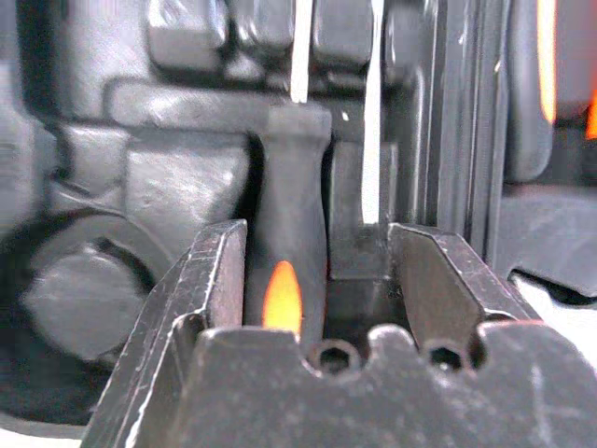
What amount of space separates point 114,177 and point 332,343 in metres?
0.08

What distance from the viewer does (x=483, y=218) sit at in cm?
10.2

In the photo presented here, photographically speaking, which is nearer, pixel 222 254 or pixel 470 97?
pixel 222 254

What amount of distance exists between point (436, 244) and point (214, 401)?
73mm

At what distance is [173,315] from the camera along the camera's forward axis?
0.207ft

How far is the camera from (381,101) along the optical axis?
118mm

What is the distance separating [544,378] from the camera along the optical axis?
6.4 centimetres

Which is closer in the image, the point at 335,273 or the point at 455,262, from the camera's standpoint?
the point at 455,262

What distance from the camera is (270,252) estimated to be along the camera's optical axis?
111mm

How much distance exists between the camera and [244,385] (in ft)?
0.21

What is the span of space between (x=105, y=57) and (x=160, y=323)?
8.7 cm

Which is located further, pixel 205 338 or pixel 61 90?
pixel 61 90

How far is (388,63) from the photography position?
114 mm

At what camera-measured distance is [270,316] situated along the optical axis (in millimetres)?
105

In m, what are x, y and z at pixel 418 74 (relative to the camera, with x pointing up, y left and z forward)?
(0.046, -0.039, 0.114)

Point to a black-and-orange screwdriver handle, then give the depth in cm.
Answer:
(288, 272), 10.9 cm

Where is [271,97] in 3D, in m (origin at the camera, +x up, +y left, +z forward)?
(0.038, 0.007, 0.113)

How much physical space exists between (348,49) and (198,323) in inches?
3.58
